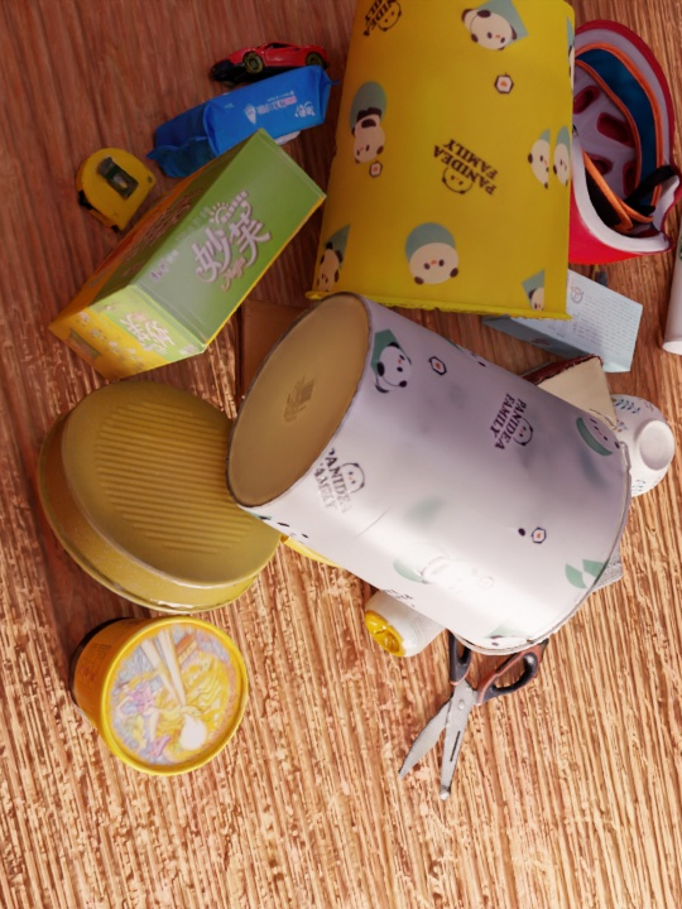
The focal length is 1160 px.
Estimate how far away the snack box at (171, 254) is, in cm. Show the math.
Edges: (286, 152), (99, 373)
Real size: about 21.8 cm
Apparent size = sqrt((286 - 99)^2 + (373 - 152)^2) = 289 px
Distance = focal length * real size / apparent size = 1160 * 21.8 / 289 = 87.5 cm
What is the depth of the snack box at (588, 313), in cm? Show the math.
Edges: (493, 316), (625, 372)
Real size: about 14.8 cm
Apparent size = sqrt((625 - 493)^2 + (372 - 316)^2) = 143 px
Distance = focal length * real size / apparent size = 1160 * 14.8 / 143 = 120.1 cm
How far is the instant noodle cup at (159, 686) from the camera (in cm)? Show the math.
Edges: (71, 686), (249, 686)
Real size: about 14.0 cm
Apparent size = 249 - 71 = 178 px
Distance = focal length * real size / apparent size = 1160 * 14.0 / 178 = 91.2 cm
